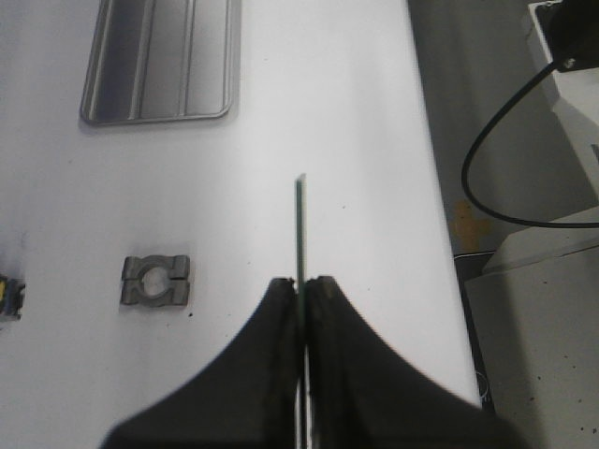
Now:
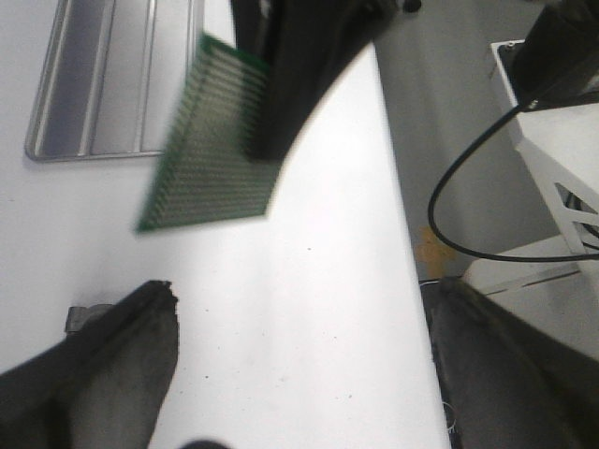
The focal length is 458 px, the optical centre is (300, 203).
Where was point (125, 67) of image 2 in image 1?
[169, 37]
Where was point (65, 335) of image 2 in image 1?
[123, 282]
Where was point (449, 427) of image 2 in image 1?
[478, 374]
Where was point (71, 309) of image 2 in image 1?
[127, 259]
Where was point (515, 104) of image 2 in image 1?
[550, 61]
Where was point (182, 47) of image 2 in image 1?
[222, 16]
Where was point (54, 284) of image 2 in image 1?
[111, 237]
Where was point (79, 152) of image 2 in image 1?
[129, 116]
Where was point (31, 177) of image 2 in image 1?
[86, 140]
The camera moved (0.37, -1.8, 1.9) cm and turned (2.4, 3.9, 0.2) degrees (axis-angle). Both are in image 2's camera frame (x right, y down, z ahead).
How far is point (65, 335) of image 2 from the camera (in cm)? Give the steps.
In image 1: (123, 282)
Lens distortion: small
Without the rotation = (123, 282) rotated by (-2.4, -3.9, -0.2) degrees = (85, 305)
Disparity in y = 305 - 335 = -30 px
Pixels from centre = 305 - 203 = 102 px
Depth = (focal length * move down - pixels from centre * move ahead) / disparity = (458 * (-1.8) - 102 * 1.9) / (-30) = (-824.4 - 193.8) / (-30) = -1018.2 / (-30) = 33.9 cm
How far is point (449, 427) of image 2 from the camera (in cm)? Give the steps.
In image 1: (478, 374)
Lens distortion: small
Without the rotation = (478, 374) rotated by (-2.4, -3.9, -0.2) degrees = (446, 391)
Disparity in y = 391 - 427 = -36 px
Pixels from centre = 391 - 203 = 188 px
Depth = (focal length * move down - pixels from centre * move ahead) / disparity = (458 * (-1.8) - 188 * 1.9) / (-36) = (-824.4 - 357.2) / (-36) = -1181.6 / (-36) = 32.8 cm
